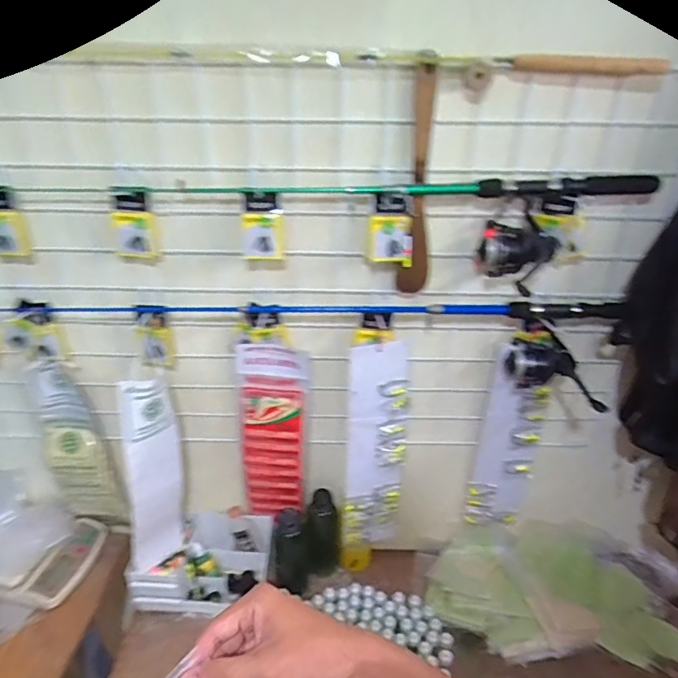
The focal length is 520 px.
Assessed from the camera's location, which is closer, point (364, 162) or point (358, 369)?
point (364, 162)

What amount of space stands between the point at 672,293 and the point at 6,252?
914 millimetres

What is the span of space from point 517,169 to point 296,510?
0.669 metres

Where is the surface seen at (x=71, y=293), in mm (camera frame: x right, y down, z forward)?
(-399, -68, 778)

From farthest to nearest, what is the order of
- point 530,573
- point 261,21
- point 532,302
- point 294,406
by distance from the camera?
point 530,573 > point 294,406 > point 532,302 > point 261,21

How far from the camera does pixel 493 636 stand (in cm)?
89.3

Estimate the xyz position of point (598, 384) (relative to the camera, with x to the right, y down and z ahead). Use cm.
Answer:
(42.3, 7.4, 85.2)

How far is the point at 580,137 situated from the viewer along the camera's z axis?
65.3 centimetres

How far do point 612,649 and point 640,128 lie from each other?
818mm

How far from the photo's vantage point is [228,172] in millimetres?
671

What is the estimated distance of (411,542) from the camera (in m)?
1.030

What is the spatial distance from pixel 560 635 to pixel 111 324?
2.914 feet

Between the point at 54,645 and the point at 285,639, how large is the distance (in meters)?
0.631

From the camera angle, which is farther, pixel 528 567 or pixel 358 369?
pixel 528 567

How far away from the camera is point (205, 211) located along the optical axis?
703 millimetres

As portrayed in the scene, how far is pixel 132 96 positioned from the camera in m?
0.641

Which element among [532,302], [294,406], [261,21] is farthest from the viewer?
[294,406]

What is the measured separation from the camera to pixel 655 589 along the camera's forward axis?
1.021 m

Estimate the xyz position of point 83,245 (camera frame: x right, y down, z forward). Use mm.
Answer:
(-361, -133, 738)

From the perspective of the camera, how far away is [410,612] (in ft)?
2.933

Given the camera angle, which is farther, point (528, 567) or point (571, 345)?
point (528, 567)

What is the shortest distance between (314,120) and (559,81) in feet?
1.002

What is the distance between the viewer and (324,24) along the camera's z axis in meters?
0.604
